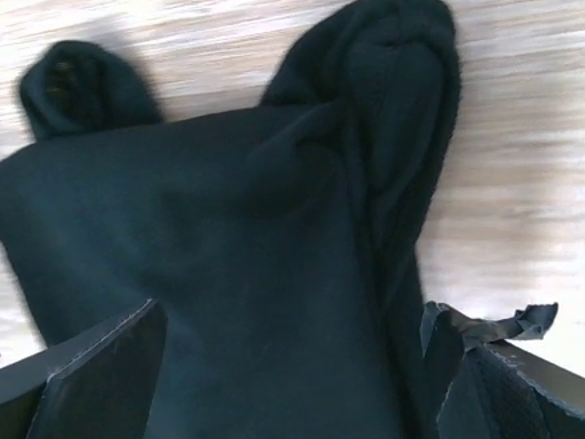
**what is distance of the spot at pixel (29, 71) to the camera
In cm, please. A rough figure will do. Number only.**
21

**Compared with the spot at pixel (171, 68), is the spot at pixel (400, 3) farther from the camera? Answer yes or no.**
No.

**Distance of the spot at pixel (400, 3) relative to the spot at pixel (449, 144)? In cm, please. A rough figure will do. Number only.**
5

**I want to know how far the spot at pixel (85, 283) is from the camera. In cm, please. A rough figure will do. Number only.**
22

